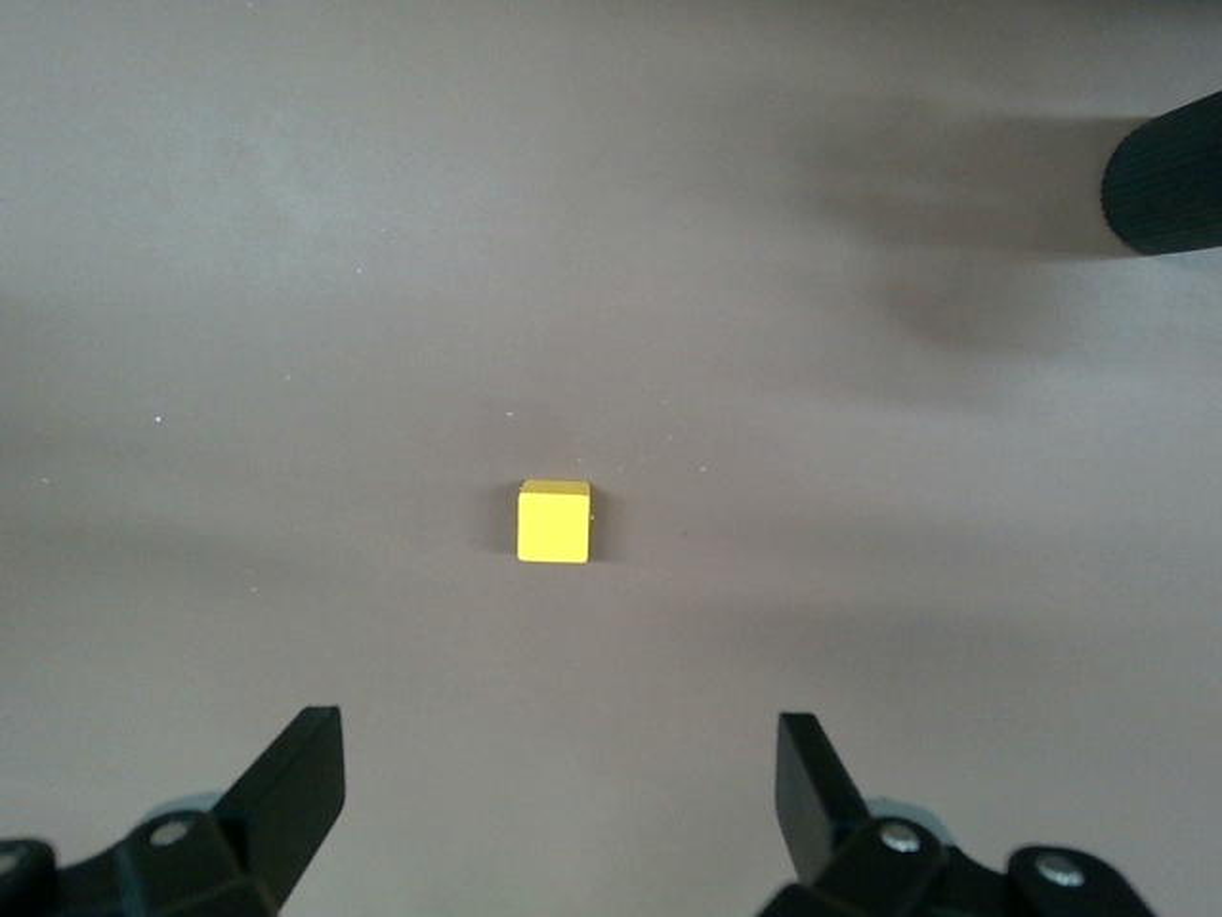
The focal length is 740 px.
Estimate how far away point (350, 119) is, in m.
0.518
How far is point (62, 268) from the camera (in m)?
0.535
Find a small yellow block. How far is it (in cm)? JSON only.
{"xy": [554, 507], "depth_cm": 51.7}
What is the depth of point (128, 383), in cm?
55.0
